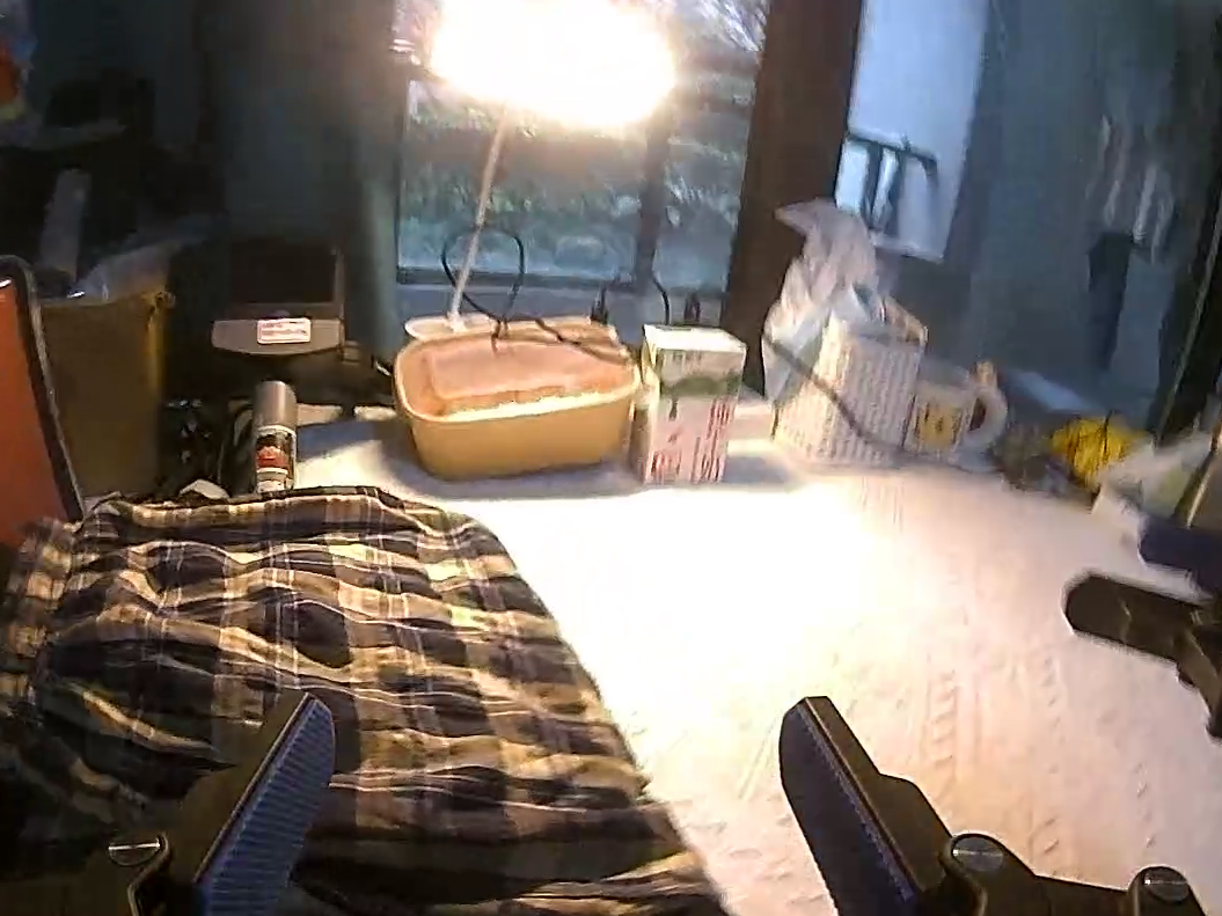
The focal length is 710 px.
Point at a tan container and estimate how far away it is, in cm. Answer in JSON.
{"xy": [520, 400], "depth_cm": 45.0}
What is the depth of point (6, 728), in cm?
15.9
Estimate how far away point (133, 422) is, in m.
0.372
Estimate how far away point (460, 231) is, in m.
0.535
